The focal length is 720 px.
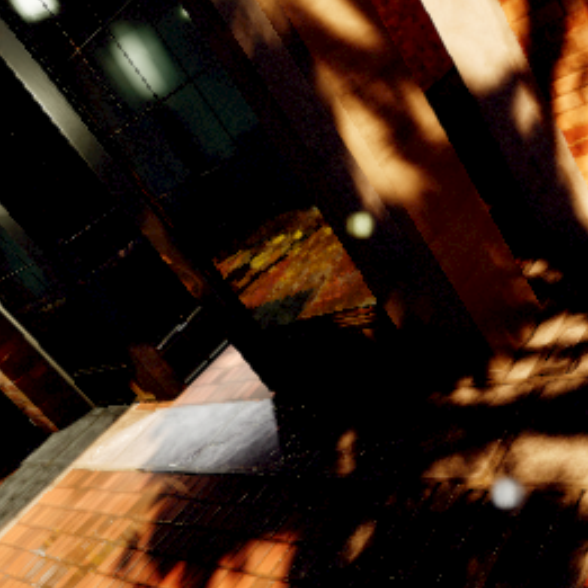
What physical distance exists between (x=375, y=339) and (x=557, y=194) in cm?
129

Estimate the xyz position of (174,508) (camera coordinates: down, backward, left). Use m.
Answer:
(1.31, -4.50, 0.68)

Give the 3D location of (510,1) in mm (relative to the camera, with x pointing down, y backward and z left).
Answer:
(-1441, -3518, -1086)

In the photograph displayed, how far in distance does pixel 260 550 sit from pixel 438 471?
100 centimetres

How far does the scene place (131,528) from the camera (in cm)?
465

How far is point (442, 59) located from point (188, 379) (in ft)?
28.1

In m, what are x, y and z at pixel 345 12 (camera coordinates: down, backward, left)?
(-1.20, -3.17, -0.25)

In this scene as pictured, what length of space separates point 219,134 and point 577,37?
183 cm

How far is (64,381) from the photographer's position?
7532mm

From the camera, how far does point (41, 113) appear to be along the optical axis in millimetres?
6078

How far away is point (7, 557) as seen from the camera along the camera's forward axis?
5537mm

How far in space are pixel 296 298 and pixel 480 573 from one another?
2.23m

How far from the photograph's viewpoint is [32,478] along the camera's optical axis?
6.76 metres

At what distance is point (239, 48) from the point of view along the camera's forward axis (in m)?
3.32

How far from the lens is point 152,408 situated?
255 inches

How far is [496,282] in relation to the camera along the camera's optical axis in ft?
11.5

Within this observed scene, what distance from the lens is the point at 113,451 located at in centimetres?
604
